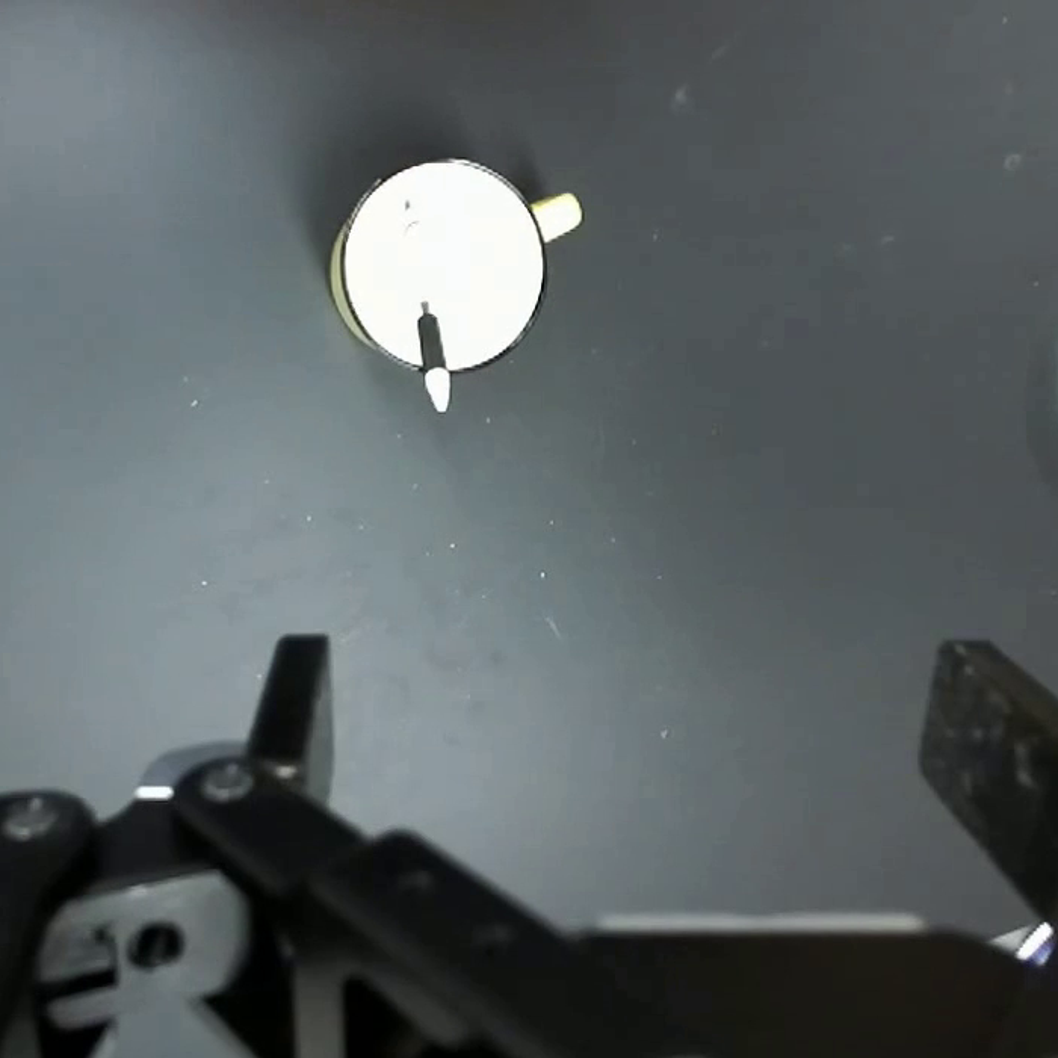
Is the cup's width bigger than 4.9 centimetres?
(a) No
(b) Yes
(b)
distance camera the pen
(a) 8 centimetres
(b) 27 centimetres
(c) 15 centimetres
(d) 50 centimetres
(d)
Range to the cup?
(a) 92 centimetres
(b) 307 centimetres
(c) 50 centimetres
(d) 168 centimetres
(c)
